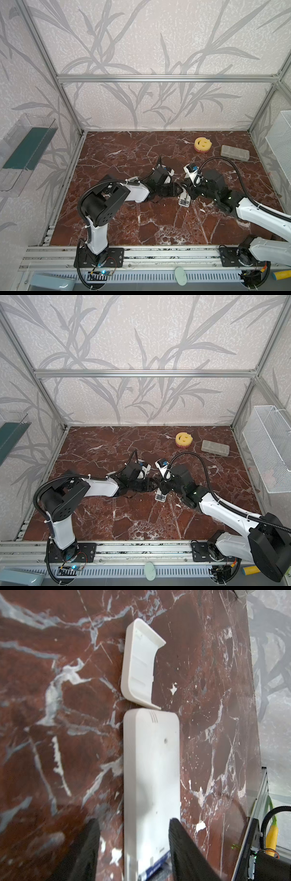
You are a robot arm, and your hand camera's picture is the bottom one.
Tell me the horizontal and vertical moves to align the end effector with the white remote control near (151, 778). Right by 1.3 centimeters, then up by 1.5 centimeters.
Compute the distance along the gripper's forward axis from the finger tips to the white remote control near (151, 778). 2.3 centimeters.
